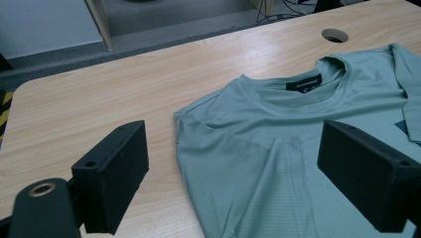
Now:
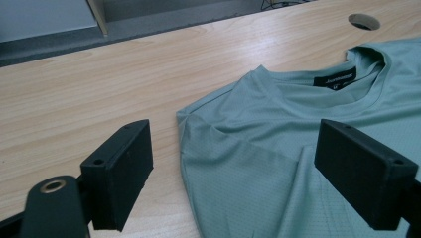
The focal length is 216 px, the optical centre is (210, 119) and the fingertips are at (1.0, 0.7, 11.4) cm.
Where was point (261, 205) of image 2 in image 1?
[239, 182]
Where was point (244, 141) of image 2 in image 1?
[227, 134]
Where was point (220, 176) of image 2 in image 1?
[207, 161]
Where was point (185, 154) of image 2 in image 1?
[180, 144]
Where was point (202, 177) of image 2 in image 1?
[193, 161]
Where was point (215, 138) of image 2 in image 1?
[204, 132]
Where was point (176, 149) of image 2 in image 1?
[173, 141]
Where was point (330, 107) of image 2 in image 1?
[299, 107]
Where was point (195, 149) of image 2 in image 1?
[188, 140]
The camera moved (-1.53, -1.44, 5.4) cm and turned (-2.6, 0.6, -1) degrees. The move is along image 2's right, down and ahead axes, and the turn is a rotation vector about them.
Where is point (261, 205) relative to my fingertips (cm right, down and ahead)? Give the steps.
In image 1: (239, 182)
Lens distortion: small
With the camera's turn undone = (239, 182) rotated by (2.6, -0.6, 1) degrees = (235, 172)
Parallax in y = 172 - 205 = -33 px
Pixels from centre = 172 - 119 = 53 px
Depth = (focal length * move down - pixels from centre * move ahead) / parallax = (216 * (-1.44) - 53 * 5.4) / (-33) = (-311.04 - 286.2) / (-33) = -597.24 / (-33) = 18.1 cm
Right of the camera = (x - centre x) * depth / focal length = (261 - 210) * 18.1 / 216 = 4.3 cm
Down from the camera = (y - centre y) * depth / focal length = (205 - 119) * 18.1 / 216 = 7.2 cm
Offset = (right, down, depth) - fingertips = (4.3, 7.2, 18.1) - (1.0, 0.7, 11.4) = (3.3, 6.5, 6.7) cm
Is that point where the fingertips would close? no
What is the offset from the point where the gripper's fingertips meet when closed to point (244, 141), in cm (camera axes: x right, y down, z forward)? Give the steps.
In image 1: (227, 134)
Lens distortion: small
With the camera's turn undone = (227, 134) rotated by (2.6, -0.6, 1) degrees = (225, 124)
Parallax in x = 225 - 244 = -19 px
Pixels from centre = 225 - 210 = 15 px
Depth = (focal length * move right - pixels from centre * move ahead) / parallax = (216 * (-1.53) - 15 * 5.4) / (-19) = (-330.48 - 81) / (-19) = -411.48 / (-19) = 21.7 cm
Right of the camera = (x - centre x) * depth / focal length = (244 - 210) * 21.7 / 216 = 3.4 cm
Down from the camera = (y - centre y) * depth / focal length = (141 - 119) * 21.7 / 216 = 2.2 cm
Offset = (right, down, depth) - fingertips = (3.4, 2.2, 21.7) - (1.0, 0.7, 11.4) = (2.4, 1.5, 10.3) cm
Is that point where the fingertips would close? no
